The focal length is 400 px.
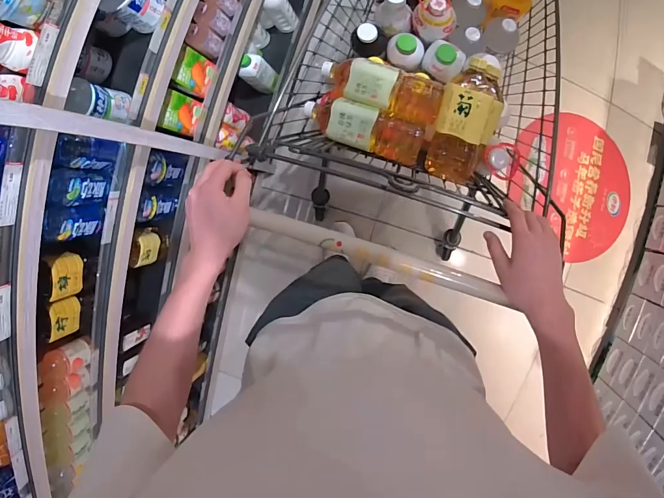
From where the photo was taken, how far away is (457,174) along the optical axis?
0.655 meters

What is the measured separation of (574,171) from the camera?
1.284 metres

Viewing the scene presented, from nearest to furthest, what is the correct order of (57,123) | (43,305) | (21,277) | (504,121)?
(57,123), (21,277), (43,305), (504,121)

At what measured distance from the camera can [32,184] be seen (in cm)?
45.1

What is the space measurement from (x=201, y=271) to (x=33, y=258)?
284 mm

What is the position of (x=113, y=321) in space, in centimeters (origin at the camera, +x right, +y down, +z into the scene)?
(-47.2, 15.0, 77.0)

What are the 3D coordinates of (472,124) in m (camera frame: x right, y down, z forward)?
(0.222, -0.200, 0.593)

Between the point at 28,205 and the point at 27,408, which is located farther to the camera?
the point at 27,408

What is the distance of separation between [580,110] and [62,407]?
1.833m

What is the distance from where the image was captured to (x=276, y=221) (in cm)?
53.4

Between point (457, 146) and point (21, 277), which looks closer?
point (21, 277)

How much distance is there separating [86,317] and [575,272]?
1555 millimetres

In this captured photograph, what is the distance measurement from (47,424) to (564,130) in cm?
180.4

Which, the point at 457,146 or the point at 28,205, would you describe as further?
the point at 457,146

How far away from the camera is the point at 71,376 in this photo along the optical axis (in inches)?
27.14

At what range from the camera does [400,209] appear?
143.1 cm

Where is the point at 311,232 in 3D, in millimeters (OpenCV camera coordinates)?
(-27, -21, 524)

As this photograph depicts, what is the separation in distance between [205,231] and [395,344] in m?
0.282

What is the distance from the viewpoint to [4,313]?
46.4cm

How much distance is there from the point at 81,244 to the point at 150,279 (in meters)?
0.339

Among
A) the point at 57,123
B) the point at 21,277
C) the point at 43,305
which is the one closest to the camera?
the point at 57,123

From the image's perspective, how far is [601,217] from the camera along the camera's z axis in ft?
4.187

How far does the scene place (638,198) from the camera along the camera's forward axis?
123.2cm
